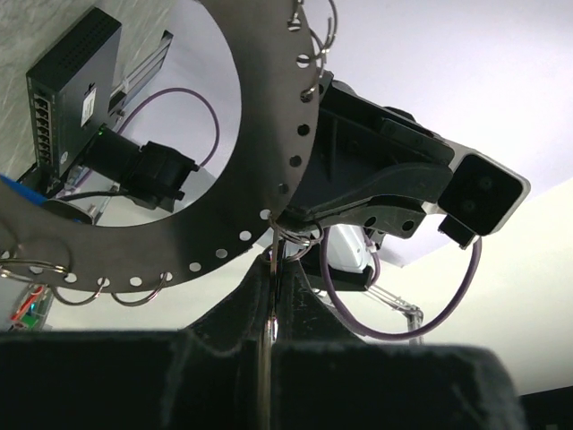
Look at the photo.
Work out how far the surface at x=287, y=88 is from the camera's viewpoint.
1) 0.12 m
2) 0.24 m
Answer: 1
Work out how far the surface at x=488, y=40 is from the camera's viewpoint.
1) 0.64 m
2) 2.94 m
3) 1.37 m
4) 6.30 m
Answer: 1
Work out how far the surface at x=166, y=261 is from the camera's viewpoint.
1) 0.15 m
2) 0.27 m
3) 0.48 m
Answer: 1
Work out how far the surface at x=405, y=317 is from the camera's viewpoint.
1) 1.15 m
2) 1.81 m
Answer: 1
